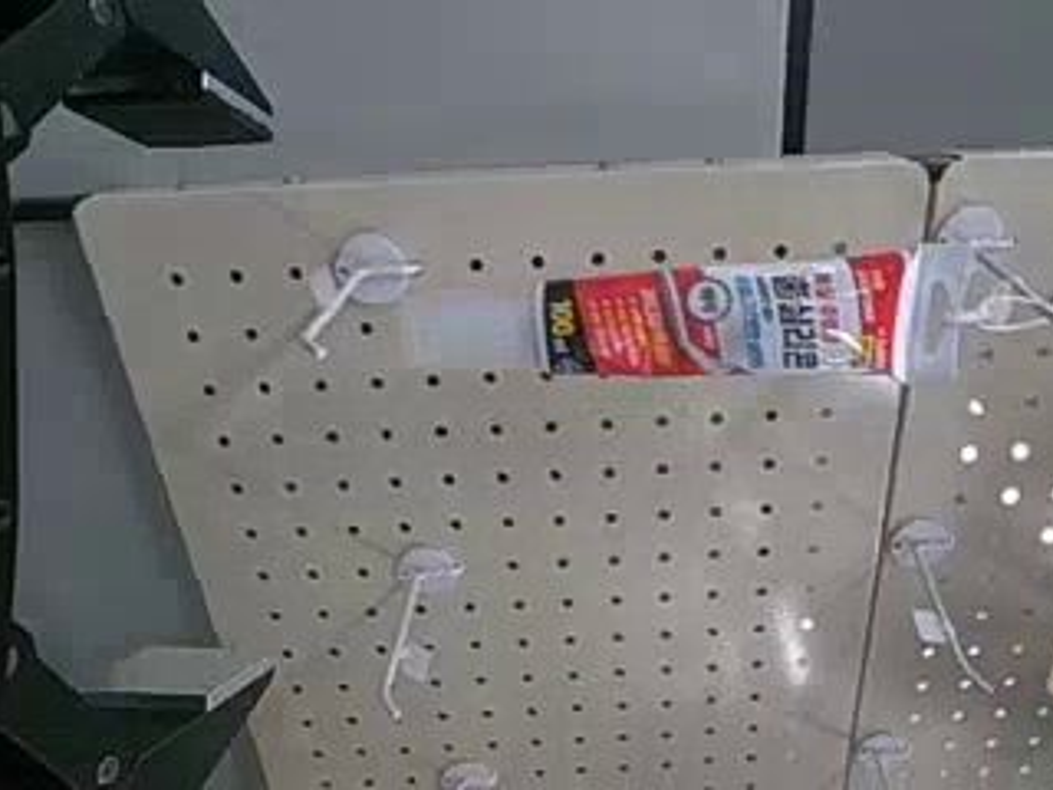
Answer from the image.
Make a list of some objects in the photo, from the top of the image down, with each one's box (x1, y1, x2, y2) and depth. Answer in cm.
1. beige metal pegboard: [79, 158, 928, 790], 41.8 cm
2. white pegboard hook: [299, 234, 421, 359], 33.3 cm
3. white pegboard hook: [888, 520, 994, 695], 40.9 cm
4. white pegboard hook: [382, 546, 464, 721], 40.5 cm

